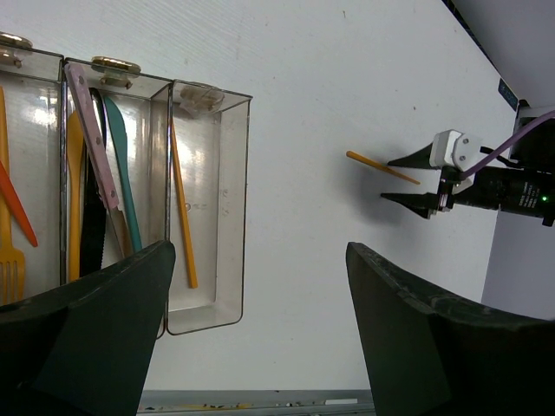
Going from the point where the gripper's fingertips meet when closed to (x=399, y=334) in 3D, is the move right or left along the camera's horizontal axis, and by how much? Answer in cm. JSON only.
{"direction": "right", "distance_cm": 3.9}

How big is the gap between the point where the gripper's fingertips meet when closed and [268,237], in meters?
0.281

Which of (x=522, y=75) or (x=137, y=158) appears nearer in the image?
(x=137, y=158)

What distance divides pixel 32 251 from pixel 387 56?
539 mm

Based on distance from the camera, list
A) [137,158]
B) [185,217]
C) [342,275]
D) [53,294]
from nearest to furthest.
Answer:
[53,294]
[137,158]
[185,217]
[342,275]

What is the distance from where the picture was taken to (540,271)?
0.751m

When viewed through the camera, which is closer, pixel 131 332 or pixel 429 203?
pixel 131 332

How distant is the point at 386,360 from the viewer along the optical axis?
9.9cm

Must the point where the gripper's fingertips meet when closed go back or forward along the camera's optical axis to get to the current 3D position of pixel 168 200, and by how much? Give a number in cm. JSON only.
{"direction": "forward", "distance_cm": 15.7}

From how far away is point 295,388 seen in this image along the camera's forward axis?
1.539 feet

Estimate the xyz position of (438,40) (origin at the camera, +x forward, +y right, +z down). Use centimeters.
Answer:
(61.2, 30.4, -31.1)

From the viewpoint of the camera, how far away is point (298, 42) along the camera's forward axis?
43.8 centimetres

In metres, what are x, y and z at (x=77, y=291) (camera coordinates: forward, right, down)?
(0.088, -0.051, 0.021)

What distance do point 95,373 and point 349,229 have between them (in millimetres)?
455

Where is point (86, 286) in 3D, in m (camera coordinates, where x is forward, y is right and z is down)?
(0.093, -0.051, 0.021)

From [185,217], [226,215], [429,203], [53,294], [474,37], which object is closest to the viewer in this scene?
[53,294]

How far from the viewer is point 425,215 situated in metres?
0.492

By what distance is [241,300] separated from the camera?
1.144ft

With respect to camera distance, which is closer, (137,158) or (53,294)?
(53,294)

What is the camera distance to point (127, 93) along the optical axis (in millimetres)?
319

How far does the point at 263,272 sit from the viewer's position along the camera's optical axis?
1.407ft

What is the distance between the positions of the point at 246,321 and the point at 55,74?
0.322 meters

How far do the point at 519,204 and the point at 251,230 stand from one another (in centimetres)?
31.5

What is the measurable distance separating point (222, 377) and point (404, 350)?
1.213ft

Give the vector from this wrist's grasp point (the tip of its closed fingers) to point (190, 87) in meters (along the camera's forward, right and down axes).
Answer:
(0.155, -0.067, -0.128)

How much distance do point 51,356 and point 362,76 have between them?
529mm

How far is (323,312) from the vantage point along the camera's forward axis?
49.1 cm
